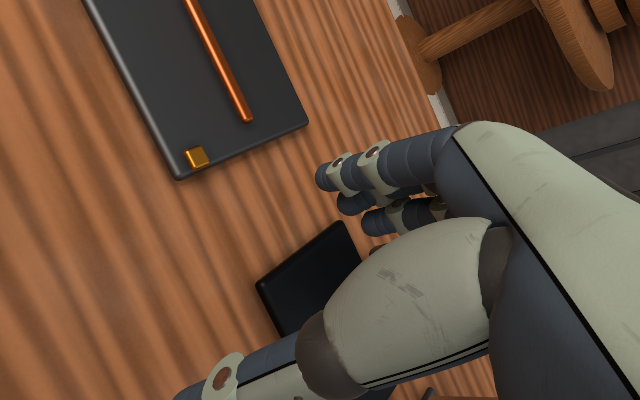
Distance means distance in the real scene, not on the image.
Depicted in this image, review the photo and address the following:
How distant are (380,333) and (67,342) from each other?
229mm

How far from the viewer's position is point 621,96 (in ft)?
7.368

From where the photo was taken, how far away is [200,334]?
308 mm

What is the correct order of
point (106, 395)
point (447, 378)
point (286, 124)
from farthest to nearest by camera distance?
1. point (447, 378)
2. point (286, 124)
3. point (106, 395)

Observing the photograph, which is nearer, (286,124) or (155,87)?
(155,87)

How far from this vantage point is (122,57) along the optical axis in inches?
12.06

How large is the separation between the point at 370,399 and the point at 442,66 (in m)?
2.545

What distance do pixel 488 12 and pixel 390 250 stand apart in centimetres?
242.9

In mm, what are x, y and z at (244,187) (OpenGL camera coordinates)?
(-60, 10, -367)

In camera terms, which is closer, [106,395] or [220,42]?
[106,395]

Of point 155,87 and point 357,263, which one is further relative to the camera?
point 357,263

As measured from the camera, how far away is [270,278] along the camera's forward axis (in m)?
0.348

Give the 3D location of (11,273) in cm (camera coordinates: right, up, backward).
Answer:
(-15.9, -3.8, -23.9)

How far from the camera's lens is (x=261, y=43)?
410mm

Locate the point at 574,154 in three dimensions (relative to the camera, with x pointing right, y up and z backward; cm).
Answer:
(138.0, 24.7, -252.0)

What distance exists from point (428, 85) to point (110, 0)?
7.653ft

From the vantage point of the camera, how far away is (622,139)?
237.0cm

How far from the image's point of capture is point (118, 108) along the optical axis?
1.004 feet

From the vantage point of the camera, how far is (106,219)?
28.2 centimetres

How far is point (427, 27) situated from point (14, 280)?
8.895 feet

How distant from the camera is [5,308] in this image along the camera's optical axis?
23.4 centimetres

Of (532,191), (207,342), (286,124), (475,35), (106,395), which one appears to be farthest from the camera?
(475,35)

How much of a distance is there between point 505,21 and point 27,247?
2379 mm
